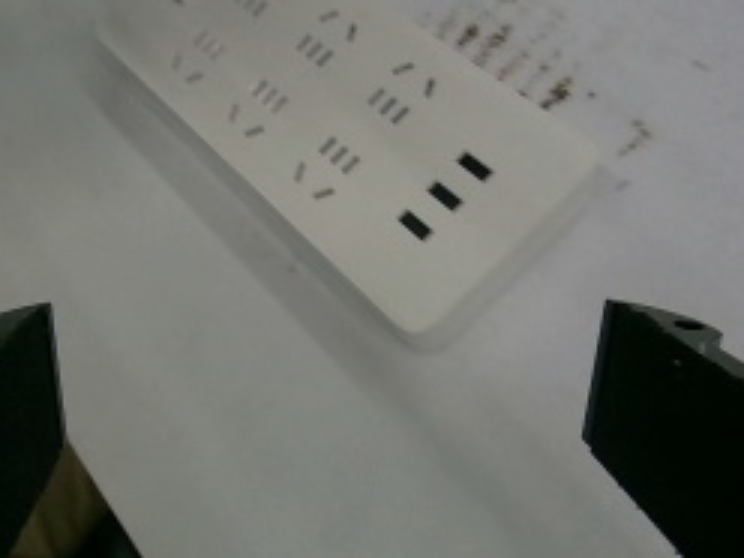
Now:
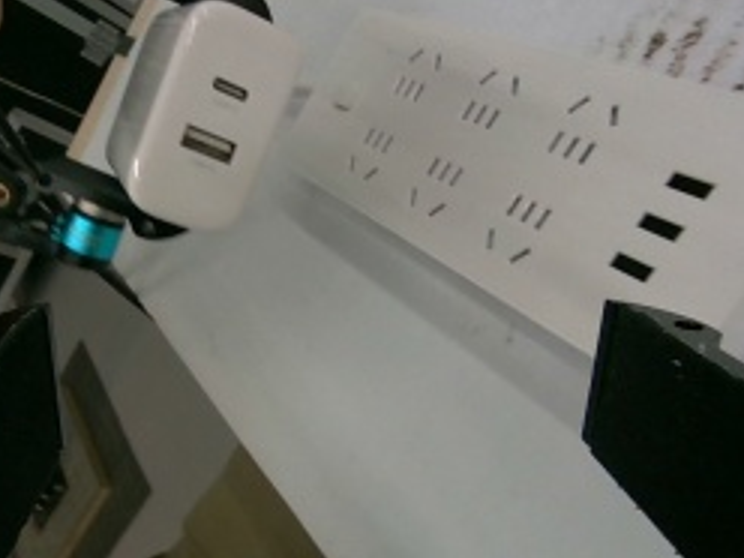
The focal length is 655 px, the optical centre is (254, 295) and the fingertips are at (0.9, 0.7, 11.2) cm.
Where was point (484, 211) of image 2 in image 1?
[299, 144]
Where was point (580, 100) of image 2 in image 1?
[404, 65]
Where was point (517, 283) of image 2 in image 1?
[316, 219]
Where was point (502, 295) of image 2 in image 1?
[300, 227]
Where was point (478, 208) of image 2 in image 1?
[294, 140]
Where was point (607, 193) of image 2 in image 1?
[409, 156]
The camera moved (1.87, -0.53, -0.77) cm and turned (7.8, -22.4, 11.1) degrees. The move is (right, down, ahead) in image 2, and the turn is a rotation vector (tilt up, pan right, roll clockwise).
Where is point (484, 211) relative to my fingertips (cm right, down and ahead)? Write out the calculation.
Same point in image 1: (299, 144)
Lens distortion: small
Corrected for the turn = (299, 144) rotated by (-7.8, 22.4, -11.1) degrees = (547, 193)
Shift in x = 547 - 484 = 63 px
Pixels from centre = 547 - 254 = 293 px
Depth = (focal length * move right - pixels from centre * move ahead) / shift = (655 * 1.87 - 293 * (-0.77)) / 63 = (1224.85 - (-225.61)) / 63 = 1450.46 / 63 = 23.0 cm
Right of the camera = (x - centre x) * depth / focal length = (484 - 254) * 23.0 / 655 = 8.1 cm
Down from the camera = (y - centre y) * depth / focal length = (211 - 295) * 23.0 / 655 = -2.9 cm
Offset = (right, down, depth) - fingertips = (8.1, -2.9, 23.0) - (0.9, 0.7, 11.2) = (7.2, -3.6, 11.8) cm
Between the fingers? no
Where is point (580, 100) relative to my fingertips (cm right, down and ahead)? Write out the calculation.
Same point in image 1: (404, 65)
Lens distortion: small
Corrected for the turn = (404, 65) rotated by (-7.8, 22.4, -11.1) degrees = (652, 77)
Shift in x = 652 - 580 = 72 px
Pixels from centre = 652 - 254 = 398 px
Depth = (focal length * move right - pixels from centre * move ahead) / shift = (655 * 1.87 - 398 * (-0.77)) / 72 = (1224.85 - (-306.46)) / 72 = 1531.31 / 72 = 21.3 cm
Right of the camera ~ 10.8 cm
Down from the camera ~ -6.4 cm
Offset = (right, down, depth) - fingertips = (10.8, -6.4, 21.3) - (0.9, 0.7, 11.2) = (9.9, -7.1, 10.1) cm
Between the fingers? no
